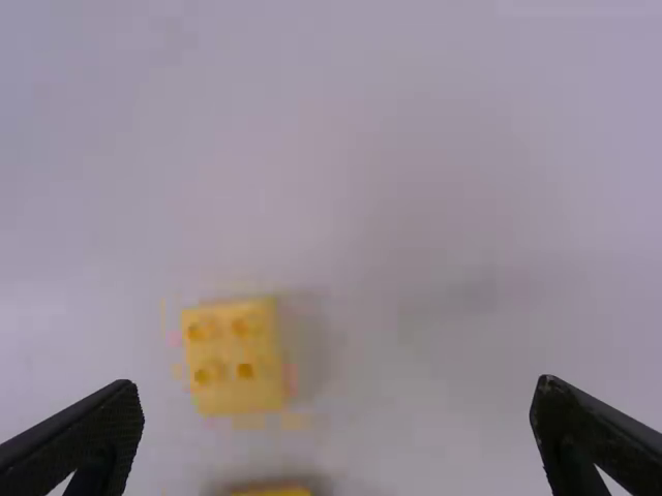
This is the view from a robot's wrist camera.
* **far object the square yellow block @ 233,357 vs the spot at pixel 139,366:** The spot at pixel 139,366.
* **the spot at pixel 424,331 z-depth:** 15 centimetres.
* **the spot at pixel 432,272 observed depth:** 15 centimetres.
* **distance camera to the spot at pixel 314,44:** 15 centimetres.
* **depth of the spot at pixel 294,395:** 16 centimetres.
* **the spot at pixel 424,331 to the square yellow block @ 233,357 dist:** 7 centimetres.
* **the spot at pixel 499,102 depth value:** 15 centimetres.
